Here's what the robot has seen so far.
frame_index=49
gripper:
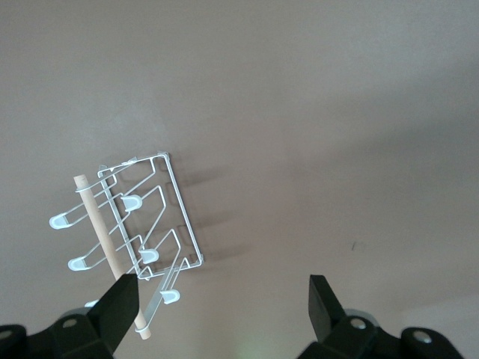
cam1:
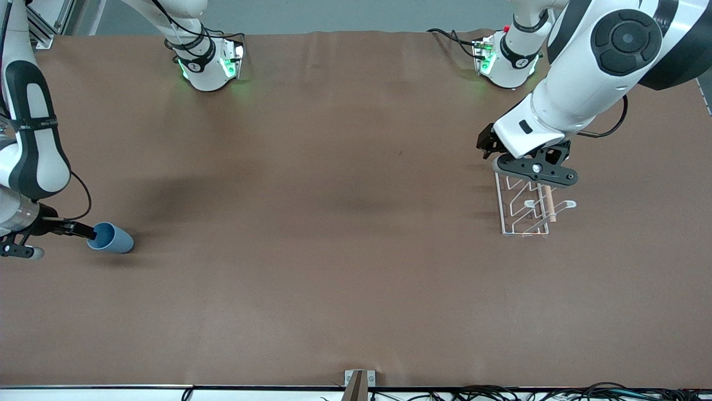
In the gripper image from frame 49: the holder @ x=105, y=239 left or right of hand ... Left
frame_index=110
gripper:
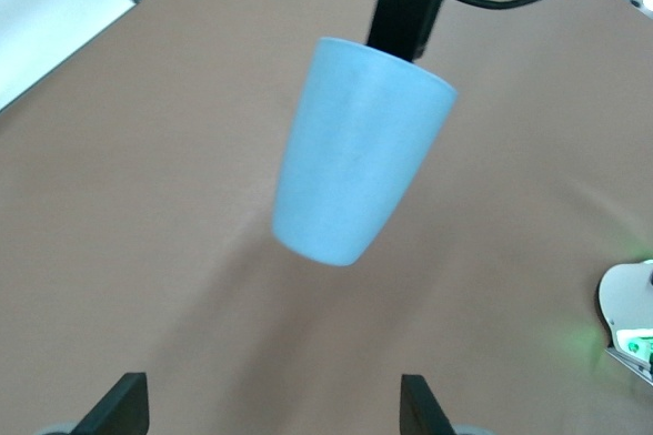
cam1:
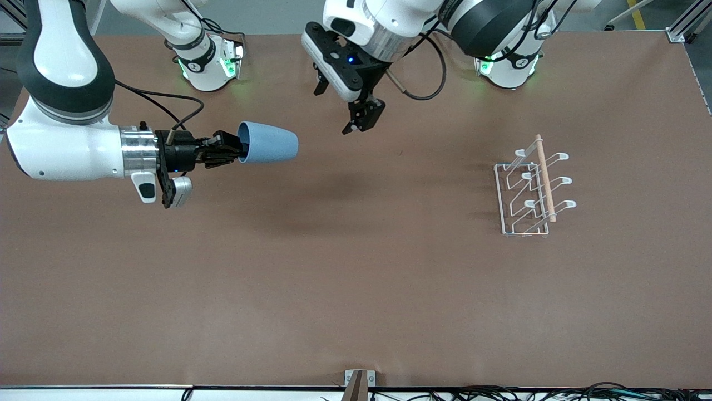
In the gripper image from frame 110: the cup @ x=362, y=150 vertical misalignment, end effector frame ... Up 10.9 centimetres
